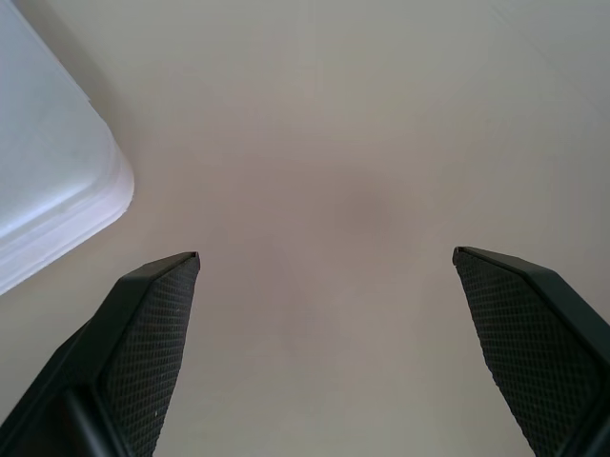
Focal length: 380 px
### Can you tell how far the spot at (92, 378) is from the camera?
About 5 cm

### Between the spot at (142, 410) and the spot at (526, 412), what's the distance?
About 7 cm

### between the spot at (45, 217) and the spot at (143, 422) which is further from camera
The spot at (45, 217)

### What's the camera depth reading for the spot at (142, 410)?
About 7 cm

### Estimate depth: the spot at (191, 291).
About 10 cm

### Let me know the depth of the spot at (154, 324).
About 7 cm

